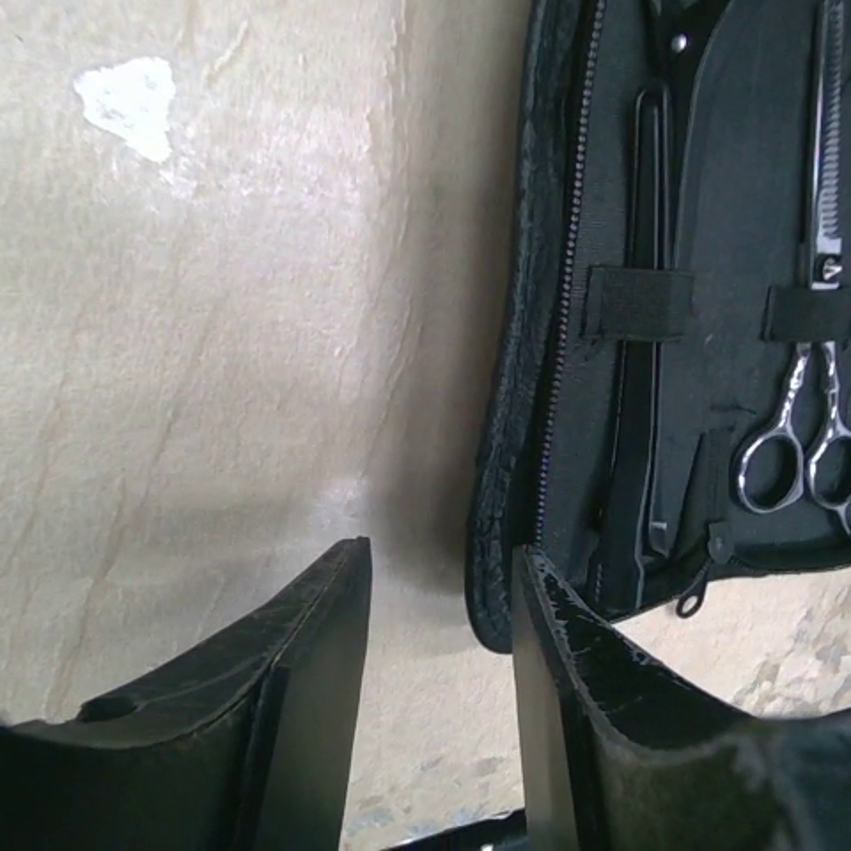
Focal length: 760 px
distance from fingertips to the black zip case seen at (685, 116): 10.8 centimeters
